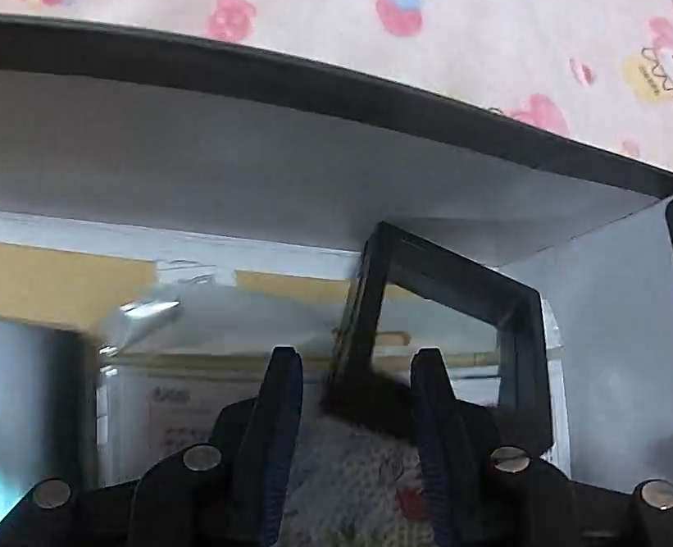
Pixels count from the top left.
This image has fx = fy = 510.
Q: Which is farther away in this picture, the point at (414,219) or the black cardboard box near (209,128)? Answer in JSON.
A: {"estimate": "point at (414,219)"}
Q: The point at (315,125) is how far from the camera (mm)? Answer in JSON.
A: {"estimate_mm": 105}
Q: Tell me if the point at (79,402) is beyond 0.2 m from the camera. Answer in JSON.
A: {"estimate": false}
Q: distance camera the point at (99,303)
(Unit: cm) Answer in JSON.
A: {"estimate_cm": 12.9}
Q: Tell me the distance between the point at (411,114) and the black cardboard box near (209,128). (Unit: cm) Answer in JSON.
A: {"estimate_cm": 4.4}
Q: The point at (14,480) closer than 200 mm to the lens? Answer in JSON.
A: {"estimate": true}
